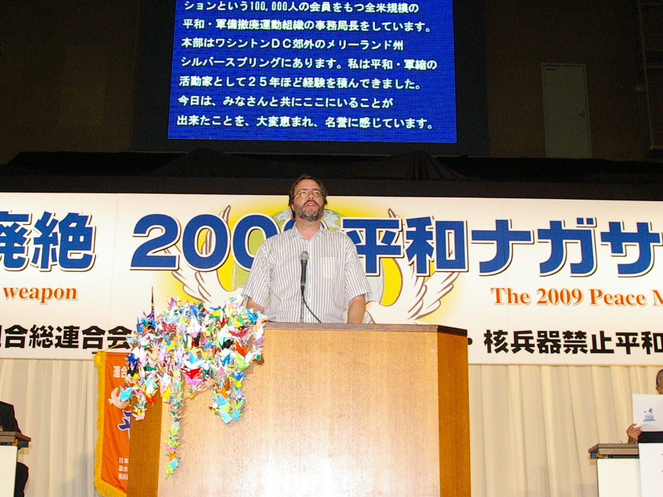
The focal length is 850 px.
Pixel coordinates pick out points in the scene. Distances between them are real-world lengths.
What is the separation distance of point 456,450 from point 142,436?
3.75 ft

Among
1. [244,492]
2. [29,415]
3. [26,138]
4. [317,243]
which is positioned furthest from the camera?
[26,138]

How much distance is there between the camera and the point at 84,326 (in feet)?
20.0

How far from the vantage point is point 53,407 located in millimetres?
6159

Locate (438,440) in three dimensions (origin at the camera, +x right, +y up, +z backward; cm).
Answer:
(38, -69, -308)

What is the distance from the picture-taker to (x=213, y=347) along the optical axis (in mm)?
2926

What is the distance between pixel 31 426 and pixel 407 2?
458cm

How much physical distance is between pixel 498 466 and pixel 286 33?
3.85m

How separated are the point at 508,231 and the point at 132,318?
285 cm

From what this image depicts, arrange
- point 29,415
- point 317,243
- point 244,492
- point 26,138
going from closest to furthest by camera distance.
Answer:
point 244,492 → point 317,243 → point 29,415 → point 26,138

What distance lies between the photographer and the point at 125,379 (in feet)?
10.1

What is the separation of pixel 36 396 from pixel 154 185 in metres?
1.79

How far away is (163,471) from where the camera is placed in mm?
2998

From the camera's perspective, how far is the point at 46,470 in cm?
610

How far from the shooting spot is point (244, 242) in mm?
6315

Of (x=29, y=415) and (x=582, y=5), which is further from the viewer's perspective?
(x=582, y=5)

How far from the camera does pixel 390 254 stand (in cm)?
630

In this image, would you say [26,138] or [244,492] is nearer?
[244,492]

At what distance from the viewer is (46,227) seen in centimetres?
628

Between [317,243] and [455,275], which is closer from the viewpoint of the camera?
[317,243]

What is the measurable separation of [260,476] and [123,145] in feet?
18.5

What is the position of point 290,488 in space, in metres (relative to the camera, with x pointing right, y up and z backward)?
(-0.15, -0.84, -2.99)

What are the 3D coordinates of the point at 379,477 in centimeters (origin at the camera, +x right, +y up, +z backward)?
(17, -81, -302)
